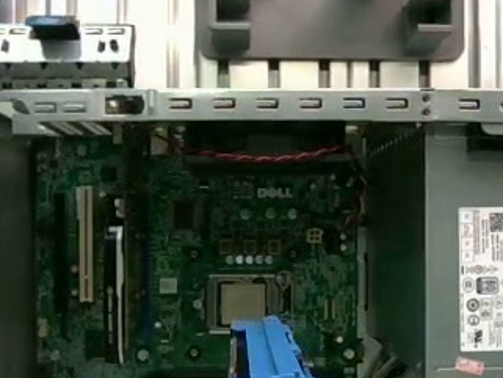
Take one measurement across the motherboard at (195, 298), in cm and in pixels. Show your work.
Physical span ≈ 24.4 cm
Endpoints: (36, 298), (358, 298)
Apparent span = 358 - 36 = 322 px
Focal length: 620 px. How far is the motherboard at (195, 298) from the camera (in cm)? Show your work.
Distance from the camera = focal length · physical span / apparent span = 620 · 24.4 / 322 = 47.0 cm
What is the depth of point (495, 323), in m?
0.333
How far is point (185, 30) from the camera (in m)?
0.485
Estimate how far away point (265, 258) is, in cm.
46.7
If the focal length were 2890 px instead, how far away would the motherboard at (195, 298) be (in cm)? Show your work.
Distance from the camera = focal length · physical span / apparent span = 2890 · 24.4 / 322 = 219.0 cm
